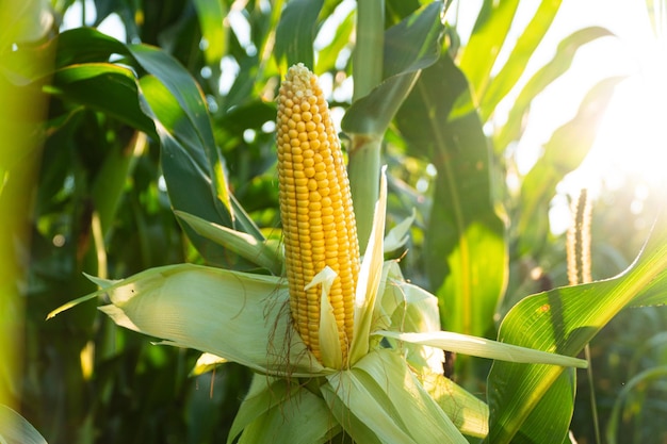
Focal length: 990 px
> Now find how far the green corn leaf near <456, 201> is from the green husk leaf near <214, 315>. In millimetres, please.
roughly 287 millimetres
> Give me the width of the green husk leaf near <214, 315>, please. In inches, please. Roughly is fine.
roughly 2 inches
